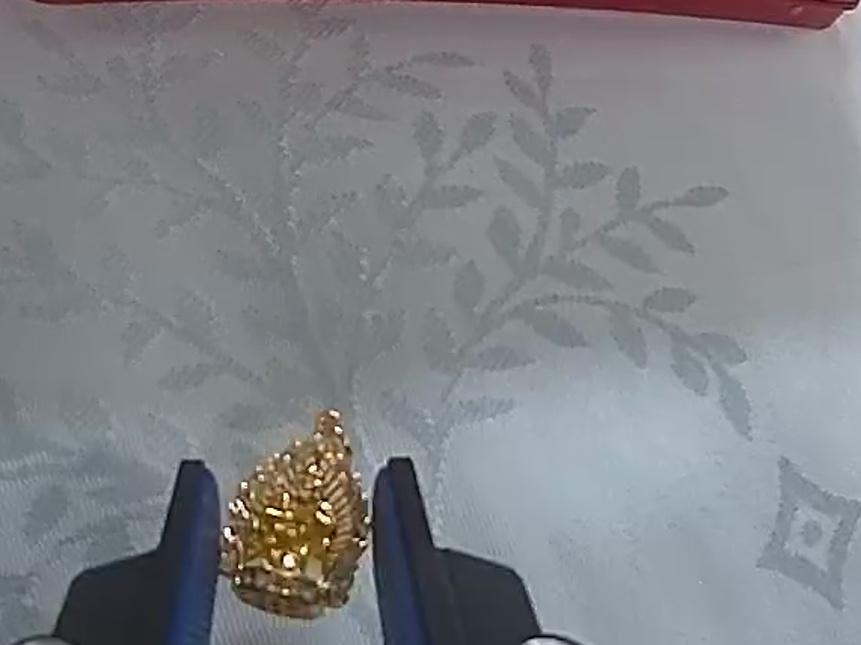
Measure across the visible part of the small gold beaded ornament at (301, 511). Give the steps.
True span ≈ 3.1 cm
Endpoints: (279, 616), (323, 410)
Span in pixels = √((323 − 279)² + (616 − 410)²) = 211 px
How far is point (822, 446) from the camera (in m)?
0.174
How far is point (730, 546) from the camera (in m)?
0.159
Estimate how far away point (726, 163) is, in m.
0.206
